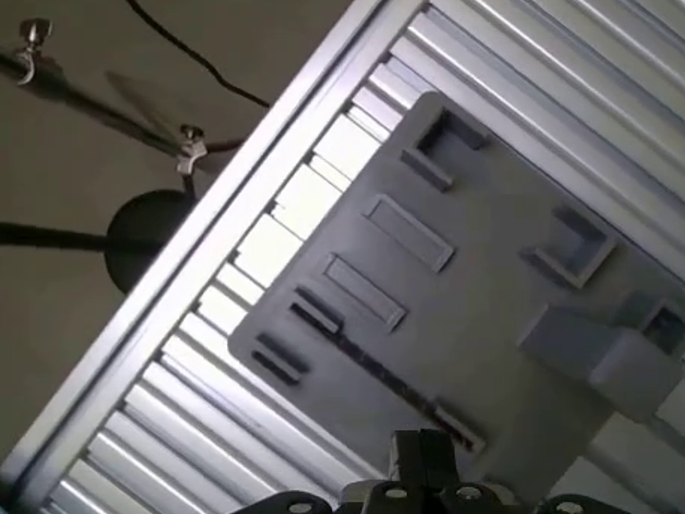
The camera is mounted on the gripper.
Query: please estimate depth for the fixture tray at 491,283
Result: 0.360 meters
Query: please estimate depth for pixel 260,435
Result: 0.375 meters
Query: please estimate depth for pixel 588,38
Result: 0.364 meters
